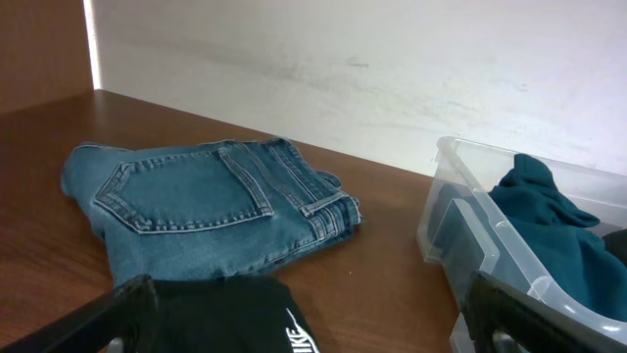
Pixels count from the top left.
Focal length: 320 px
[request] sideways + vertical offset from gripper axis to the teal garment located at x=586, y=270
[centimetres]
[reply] The alignment correction needed for the teal garment located at x=586, y=270 in the tool frame is 23.7 centimetres to the right and 12.1 centimetres down.
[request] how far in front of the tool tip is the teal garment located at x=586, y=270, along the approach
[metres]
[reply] Approximately 0.140 metres.
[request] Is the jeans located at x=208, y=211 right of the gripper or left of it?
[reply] Left.
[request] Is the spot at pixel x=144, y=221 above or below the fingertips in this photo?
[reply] In the photo, the spot at pixel x=144, y=221 is above the fingertips.
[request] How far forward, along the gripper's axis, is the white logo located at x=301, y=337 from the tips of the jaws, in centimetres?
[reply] I'd say 8.5 centimetres.
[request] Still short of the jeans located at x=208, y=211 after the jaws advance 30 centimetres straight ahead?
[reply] No
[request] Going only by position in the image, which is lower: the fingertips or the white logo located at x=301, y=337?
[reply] The white logo located at x=301, y=337 is lower in the image.
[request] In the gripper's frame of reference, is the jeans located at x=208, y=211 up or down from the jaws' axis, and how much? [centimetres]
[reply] The gripper's vertical error to the jeans located at x=208, y=211, expressed in its own frame, is 9.4 centimetres down.
